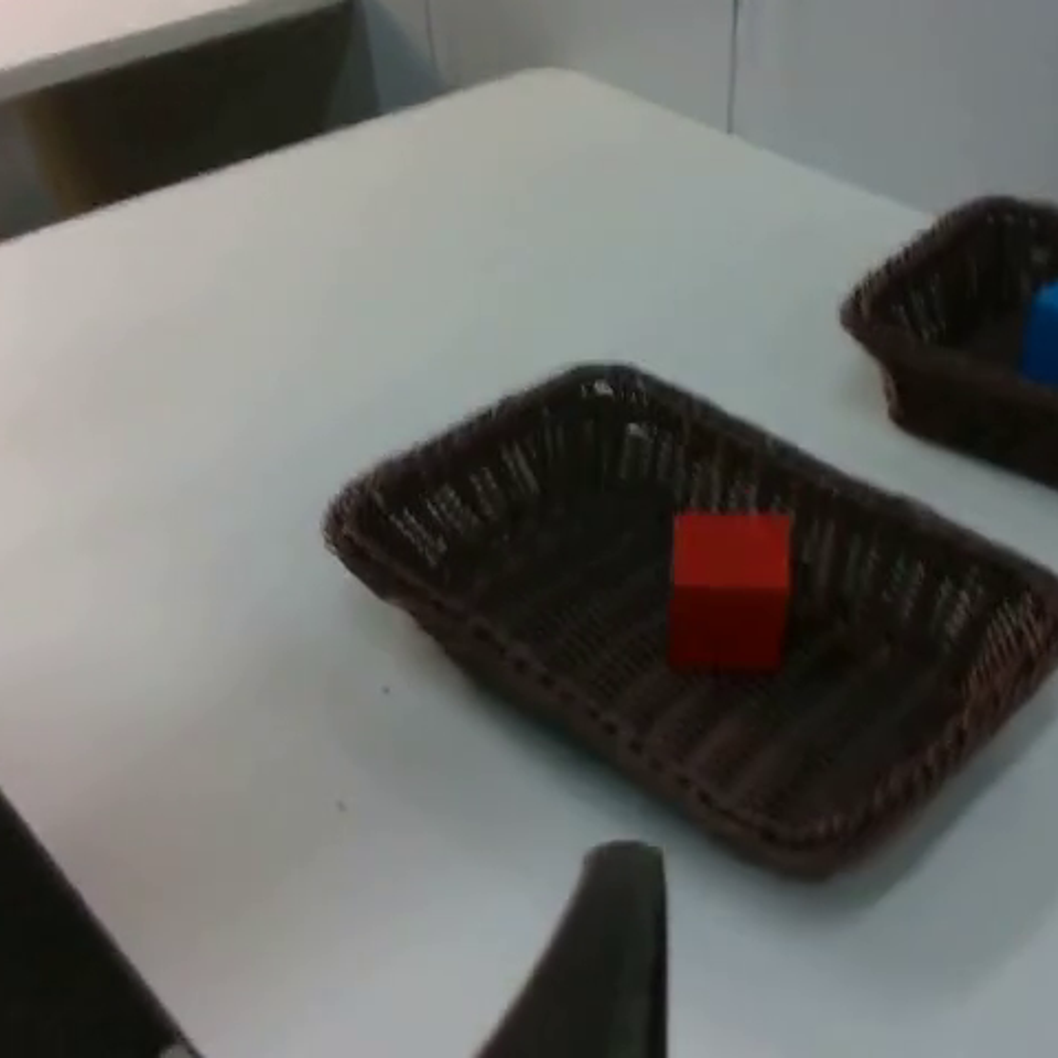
**Question:** If this photo were flipped left to right, which half would the red cube at pixel (x=730, y=600) appear in, left or right?
**Answer:** Left

**Question:** Which way does the red cube at pixel (x=730, y=600) travel if it's shoved inward, toward the photo's middle, left or right?
**Answer:** Left

